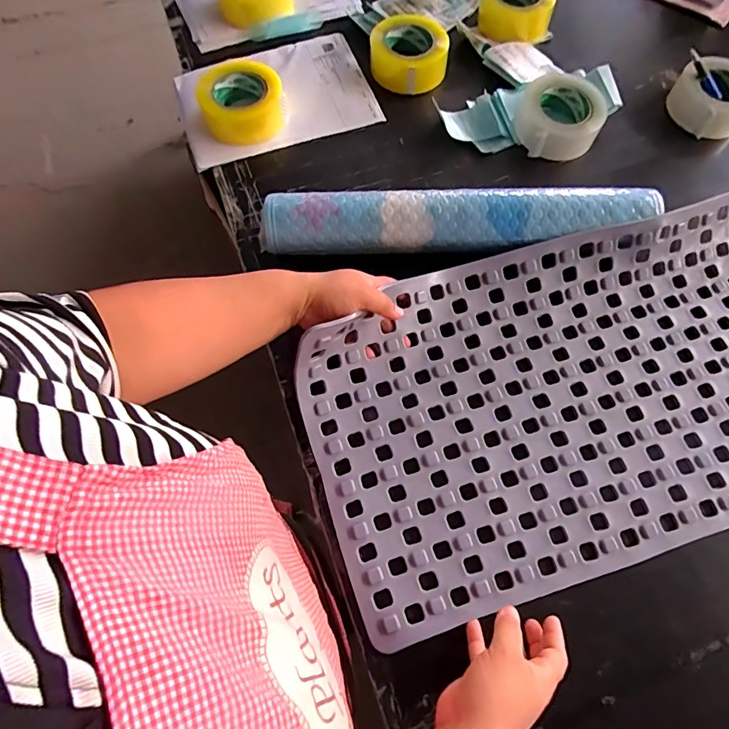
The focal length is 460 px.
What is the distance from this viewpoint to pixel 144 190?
1649mm

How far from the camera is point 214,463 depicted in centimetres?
29.9

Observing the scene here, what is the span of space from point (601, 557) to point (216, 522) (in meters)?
0.408

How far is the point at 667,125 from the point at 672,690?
0.777m

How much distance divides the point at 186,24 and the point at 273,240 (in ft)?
1.755

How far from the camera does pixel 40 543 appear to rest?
0.673 ft

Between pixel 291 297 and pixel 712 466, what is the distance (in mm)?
507

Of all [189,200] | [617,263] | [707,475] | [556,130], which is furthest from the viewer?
[189,200]

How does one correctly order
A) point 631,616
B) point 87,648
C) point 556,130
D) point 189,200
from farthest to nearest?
point 189,200 > point 556,130 > point 631,616 > point 87,648

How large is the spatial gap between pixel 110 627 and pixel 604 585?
1.511 ft

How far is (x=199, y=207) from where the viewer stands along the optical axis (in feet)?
5.552

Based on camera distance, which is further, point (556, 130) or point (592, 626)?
point (556, 130)

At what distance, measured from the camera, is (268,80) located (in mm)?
704

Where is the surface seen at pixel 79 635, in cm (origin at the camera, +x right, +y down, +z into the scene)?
(-11.5, 11.0, 19.6)

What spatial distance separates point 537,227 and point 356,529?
422mm

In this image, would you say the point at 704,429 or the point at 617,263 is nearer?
the point at 704,429

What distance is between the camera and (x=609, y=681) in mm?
438

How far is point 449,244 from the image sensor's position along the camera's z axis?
1.932ft

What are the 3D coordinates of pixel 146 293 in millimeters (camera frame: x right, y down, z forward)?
(-194, -64, 431)

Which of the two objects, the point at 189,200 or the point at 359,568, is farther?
the point at 189,200

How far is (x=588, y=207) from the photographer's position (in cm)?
56.4

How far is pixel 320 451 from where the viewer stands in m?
0.530

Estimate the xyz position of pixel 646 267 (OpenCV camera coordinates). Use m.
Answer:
(0.373, -0.127, 0.588)
